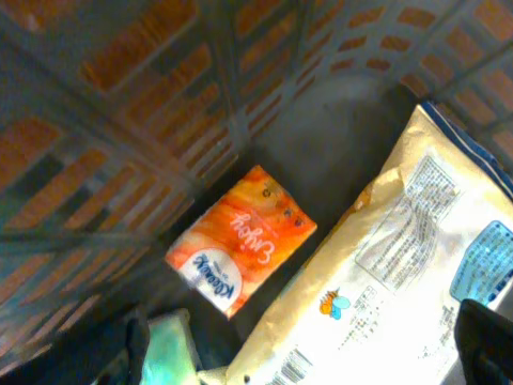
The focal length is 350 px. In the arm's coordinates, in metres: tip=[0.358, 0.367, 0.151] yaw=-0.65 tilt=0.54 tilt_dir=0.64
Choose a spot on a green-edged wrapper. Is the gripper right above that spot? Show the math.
Green-edged wrapper: pixel (170, 341)
Spot straight below the gripper: (268, 265)
Error right in the picture ≈ -0.052 m
Error up in the picture ≈ -0.041 m
Picture right, in the arm's axes = (cos(yaw), sin(yaw)) = (cos(-0.65), sin(-0.65)) = (0.796, -0.605)
Picture up, in the arm's axes = (-sin(yaw), cos(yaw)) = (0.605, 0.796)
Move = error right × picture right + error up × picture up = -0.052 × (0.796, -0.605) + (-0.041) × (0.605, 0.796) = (-0.066, -0.001) m
Goal = tip + move = (0.358, 0.367) + (-0.066, -0.001) = (0.292, 0.366) m
Distance to move = √((-0.066)² + (-0.001)²) = 0.066 m
Lined up (within 0.02 m)? 0.066 ≥ 0.02, so no
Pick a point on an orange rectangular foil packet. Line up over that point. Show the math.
Orange rectangular foil packet: pixel (241, 255)
Spot straight below the gripper: (268, 265)
Error right in the picture ≈ -0.015 m
Error up in the picture ≈ 0.006 m
Picture right, in the arm's axes = (cos(yaw), sin(yaw)) = (cos(-0.65), sin(-0.65)) = (0.796, -0.605)
Picture up, in the arm's axes = (-sin(yaw), cos(yaw)) = (0.605, 0.796)
Move = error right × picture right + error up × picture up = -0.015 × (0.796, -0.605) + 0.006 × (0.605, 0.796) = (-0.008, 0.014) m
Goal = tip + move = (0.358, 0.367) + (-0.008, 0.014) = (0.350, 0.381) m
Distance to move = √((-0.008)² + 0.014²) = 0.016 m
Lined up before the move (within 0.02 m)? 0.016 < 0.02, so yes
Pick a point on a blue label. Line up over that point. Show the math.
Blue label: pixel (491, 262)
Spot straight below the gripper: (268, 265)
Error right in the picture ≈ 0.141 m
Error up in the picture ≈ -0.002 m
Picture right, in the arm's axes = (cos(yaw), sin(yaw)) = (cos(-0.65), sin(-0.65)) = (0.796, -0.605)
Picture up, in the arm's axes = (-sin(yaw), cos(yaw)) = (0.605, 0.796)
Move = error right × picture right + error up × picture up = 0.141 × (0.796, -0.605) + (-0.002) × (0.605, 0.796) = (0.111, -0.087) m
Goal = tip + move = (0.358, 0.367) + (0.111, -0.087) = (0.469, 0.280) m
Distance to move = √(0.111² + (-0.087)²) = 0.141 m
Lined up before the move (within 0.02 m)? 0.141 ≥ 0.02, so no
